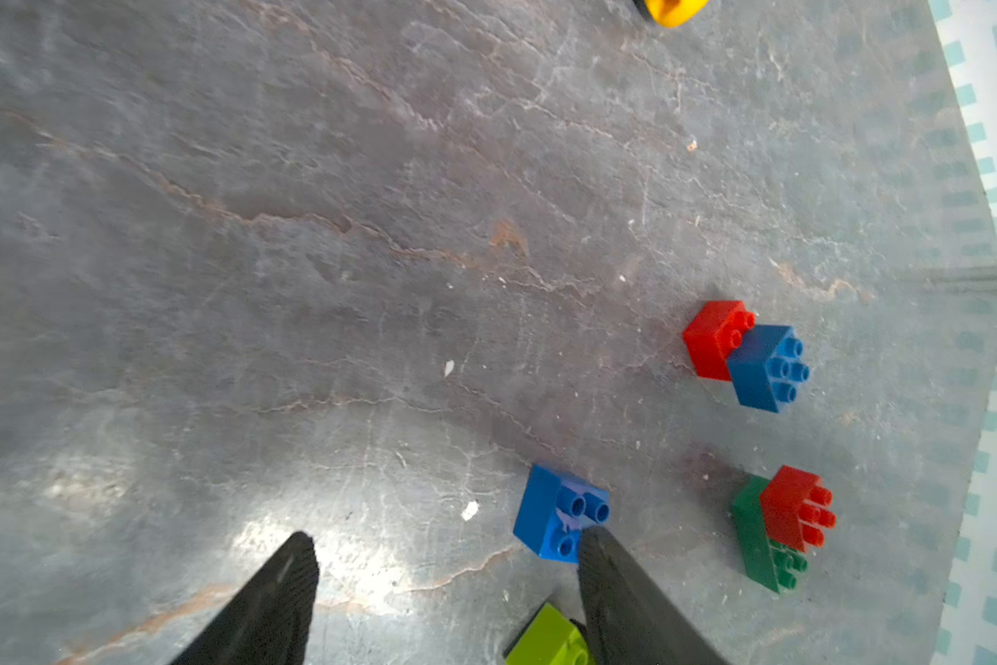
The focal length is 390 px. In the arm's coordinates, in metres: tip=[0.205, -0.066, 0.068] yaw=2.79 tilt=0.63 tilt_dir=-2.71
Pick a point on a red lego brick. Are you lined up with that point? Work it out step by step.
Red lego brick: pixel (724, 320)
Going straight down, the gripper lands at: (372, 470)
Error right in the picture: about 0.195 m
Error up in the picture: about 0.052 m
Picture right, in the arm's axes = (cos(yaw), sin(yaw)) = (cos(2.79), sin(2.79)) = (-0.939, 0.344)
Picture up, in the arm's axes = (-sin(yaw), cos(yaw)) = (-0.344, -0.939)
Move = error right * picture right + error up * picture up = 0.195 * (-0.939, 0.344) + 0.052 * (-0.344, -0.939) = (-0.201, 0.018) m
Goal = tip + move = (0.205, -0.066) + (-0.201, 0.018) = (0.004, -0.048) m
Length of the move = sqrt((-0.201)^2 + 0.018^2) = 0.202 m
Lined up (within 0.02 m)? 0.202 >= 0.02, so no
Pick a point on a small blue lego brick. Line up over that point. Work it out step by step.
Small blue lego brick: pixel (767, 368)
Going straight down, the gripper lands at: (372, 470)
Error right in the picture: about 0.196 m
Error up in the picture: about 0.029 m
Picture right, in the arm's axes = (cos(yaw), sin(yaw)) = (cos(2.79), sin(2.79)) = (-0.939, 0.344)
Picture up, in the arm's axes = (-sin(yaw), cos(yaw)) = (-0.344, -0.939)
Move = error right * picture right + error up * picture up = 0.196 * (-0.939, 0.344) + 0.029 * (-0.344, -0.939) = (-0.194, 0.040) m
Goal = tip + move = (0.205, -0.066) + (-0.194, 0.040) = (0.011, -0.026) m
Length of the move = sqrt((-0.194)^2 + 0.040^2) = 0.198 m
Lined up before the move (within 0.02 m)? 0.198 >= 0.02, so no
